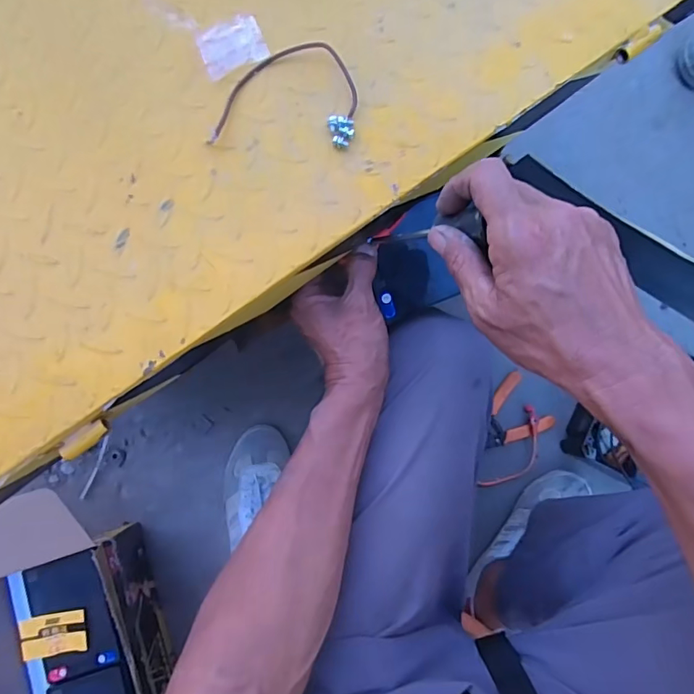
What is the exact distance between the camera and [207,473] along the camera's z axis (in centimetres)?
75.2

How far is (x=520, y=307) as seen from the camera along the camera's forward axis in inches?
10.06

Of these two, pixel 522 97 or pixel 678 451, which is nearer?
pixel 678 451

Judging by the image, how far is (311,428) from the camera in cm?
38.0

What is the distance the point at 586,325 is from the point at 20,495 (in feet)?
2.562

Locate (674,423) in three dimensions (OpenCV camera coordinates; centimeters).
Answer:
(16.4, 3.8, 23.9)

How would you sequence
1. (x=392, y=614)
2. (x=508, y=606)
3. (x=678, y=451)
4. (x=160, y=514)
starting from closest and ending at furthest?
(x=678, y=451) < (x=392, y=614) < (x=508, y=606) < (x=160, y=514)

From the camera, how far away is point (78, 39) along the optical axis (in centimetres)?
36.6

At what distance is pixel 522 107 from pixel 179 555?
0.732 m

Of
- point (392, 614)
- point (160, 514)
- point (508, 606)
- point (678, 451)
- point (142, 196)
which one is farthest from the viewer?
point (160, 514)

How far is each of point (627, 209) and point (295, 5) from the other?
651 millimetres

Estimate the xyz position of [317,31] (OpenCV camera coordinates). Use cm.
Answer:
(-2.3, -24.7, 37.4)

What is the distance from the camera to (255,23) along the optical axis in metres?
0.364

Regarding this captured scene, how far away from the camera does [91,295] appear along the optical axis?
13.61 inches

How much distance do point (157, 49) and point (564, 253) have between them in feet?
1.095

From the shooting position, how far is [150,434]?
0.760m

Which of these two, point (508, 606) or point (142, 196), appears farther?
point (508, 606)

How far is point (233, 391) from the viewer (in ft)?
2.534

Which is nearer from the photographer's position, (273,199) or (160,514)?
(273,199)

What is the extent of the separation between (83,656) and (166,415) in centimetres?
32.6

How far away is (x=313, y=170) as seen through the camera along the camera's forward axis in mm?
361

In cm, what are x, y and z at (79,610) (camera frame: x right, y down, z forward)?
(-34.6, 34.2, 61.9)

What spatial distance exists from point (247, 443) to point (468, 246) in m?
0.544
